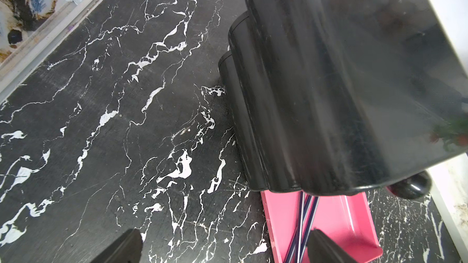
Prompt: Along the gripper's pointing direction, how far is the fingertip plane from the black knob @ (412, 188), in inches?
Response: 2

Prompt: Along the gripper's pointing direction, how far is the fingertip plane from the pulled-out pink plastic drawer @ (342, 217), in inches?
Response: 6

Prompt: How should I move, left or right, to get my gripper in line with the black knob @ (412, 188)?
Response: right

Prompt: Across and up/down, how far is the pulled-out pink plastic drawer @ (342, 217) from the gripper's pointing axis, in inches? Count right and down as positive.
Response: 8, 6

